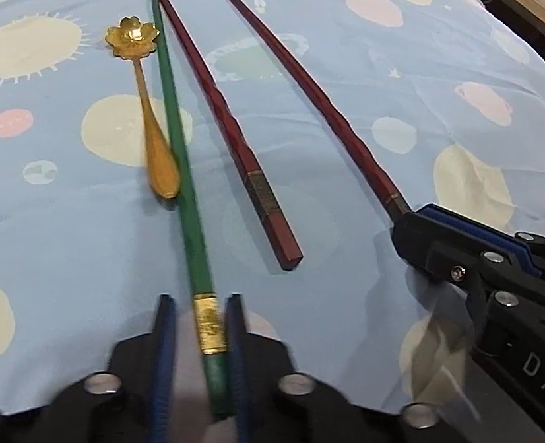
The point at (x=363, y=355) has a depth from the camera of 13.3cm.
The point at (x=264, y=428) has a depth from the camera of 7.3cm.
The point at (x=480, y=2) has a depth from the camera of 40.4cm.
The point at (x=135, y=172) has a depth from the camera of 15.2cm.
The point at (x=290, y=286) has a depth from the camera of 14.1cm.
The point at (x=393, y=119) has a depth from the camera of 20.3cm.
